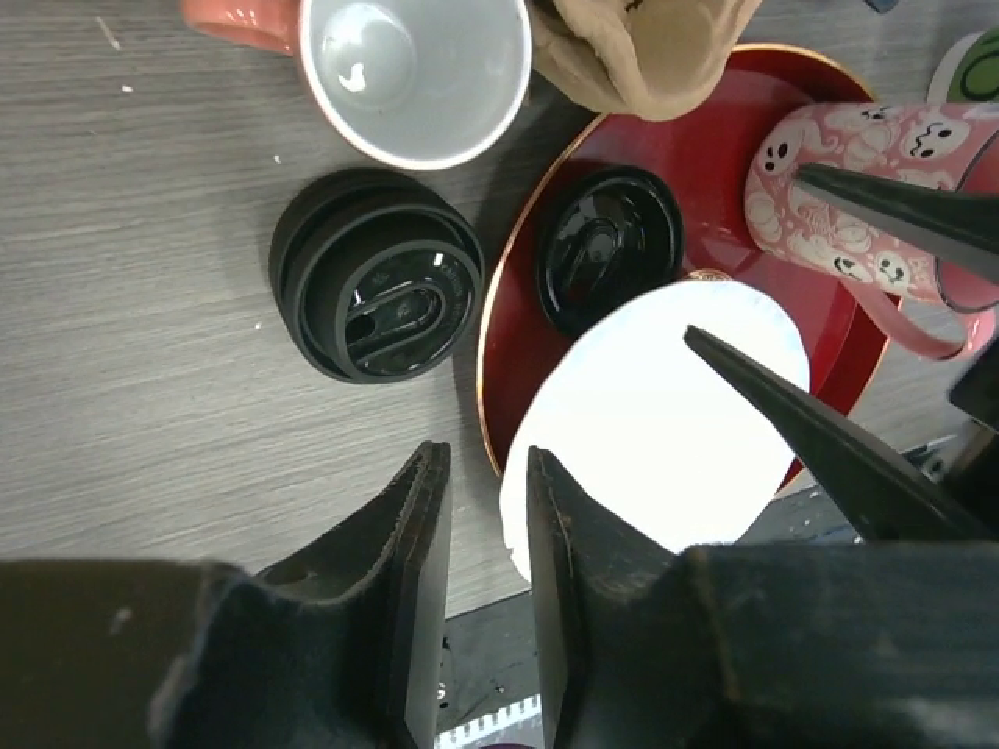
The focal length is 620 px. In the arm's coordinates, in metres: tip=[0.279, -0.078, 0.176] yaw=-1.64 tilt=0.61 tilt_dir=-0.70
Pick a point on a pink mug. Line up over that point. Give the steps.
Pink mug: pixel (921, 144)
Where the gripper would land: (378, 318)
Gap right in the image ≈ 0.222 m
Gap up in the image ≈ 0.067 m
Image right, in the arm's axes = (cos(yaw), sin(yaw)) = (cos(-1.64), sin(-1.64)) = (-0.069, -0.998)
Image up, in the arm's axes = (-sin(yaw), cos(yaw)) = (0.998, -0.069)
Move = gap right × image right + gap up × image up = 0.222 × (-0.069, -0.998) + 0.067 × (0.998, -0.069) = (0.052, -0.226) m
New position = tip + move = (0.279, -0.078) + (0.052, -0.226) = (0.331, -0.304) m
Length of the move = √(0.052² + (-0.226)²) = 0.232 m
Lined up already (within 0.02 m)? 0.232 ≥ 0.02, so no
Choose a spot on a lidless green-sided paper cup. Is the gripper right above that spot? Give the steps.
Lidless green-sided paper cup: pixel (965, 77)
Where the gripper would land: (378, 318)
Gap right in the image ≈ 0.356 m
Gap up in the image ≈ 0.100 m
Image right, in the arm's axes = (cos(yaw), sin(yaw)) = (cos(-1.64), sin(-1.64)) = (-0.069, -0.998)
Image up, in the arm's axes = (-sin(yaw), cos(yaw)) = (0.998, -0.069)
Move = gap right × image right + gap up × image up = 0.356 × (-0.069, -0.998) + 0.100 × (0.998, -0.069) = (0.075, -0.362) m
New position = tip + move = (0.279, -0.078) + (0.075, -0.362) = (0.354, -0.440) m
Length of the move = √(0.075² + (-0.362)²) = 0.370 m
Lined up (within 0.02 m)? 0.370 ≥ 0.02, so no
